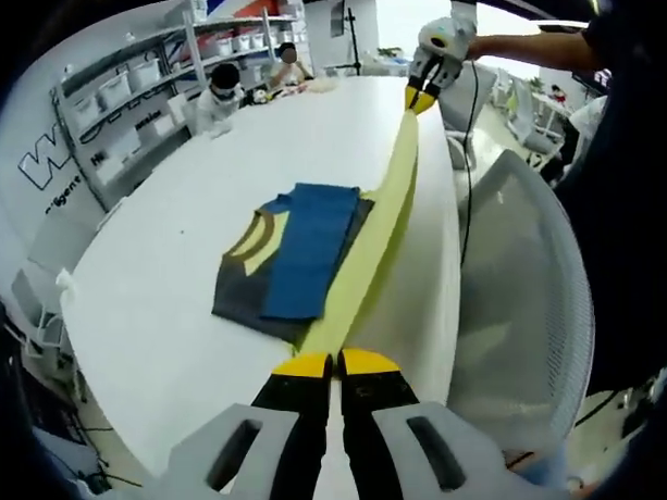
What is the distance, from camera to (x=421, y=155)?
1.839 feet

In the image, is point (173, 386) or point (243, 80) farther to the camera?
point (243, 80)

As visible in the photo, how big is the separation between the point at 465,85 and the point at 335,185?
107.1 cm

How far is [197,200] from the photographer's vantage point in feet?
1.79

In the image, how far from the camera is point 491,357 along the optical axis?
20.8 centimetres

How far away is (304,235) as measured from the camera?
0.41 m

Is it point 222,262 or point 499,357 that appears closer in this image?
point 499,357

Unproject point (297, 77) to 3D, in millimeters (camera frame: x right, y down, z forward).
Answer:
(-312, -1458, 1545)

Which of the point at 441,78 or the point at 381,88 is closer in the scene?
the point at 441,78

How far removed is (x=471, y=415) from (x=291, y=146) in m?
0.77

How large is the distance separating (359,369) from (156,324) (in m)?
0.42

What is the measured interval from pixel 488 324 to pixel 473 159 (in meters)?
1.05

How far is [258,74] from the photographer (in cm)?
249.0

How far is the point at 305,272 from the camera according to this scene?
1.174 ft

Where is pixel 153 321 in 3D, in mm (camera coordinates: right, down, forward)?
(-337, 136, 322)

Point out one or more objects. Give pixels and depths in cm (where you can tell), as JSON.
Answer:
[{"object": "yellow sheet", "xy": [382, 225]}, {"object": "folded garment", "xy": [299, 257], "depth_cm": 37.9}, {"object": "black cable", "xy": [467, 170]}, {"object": "white mesh chair", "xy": [518, 299]}, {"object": "white table", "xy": [170, 288], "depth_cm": 36.7}]

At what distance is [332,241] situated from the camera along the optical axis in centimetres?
39.5

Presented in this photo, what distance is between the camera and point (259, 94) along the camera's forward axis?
1.15 m
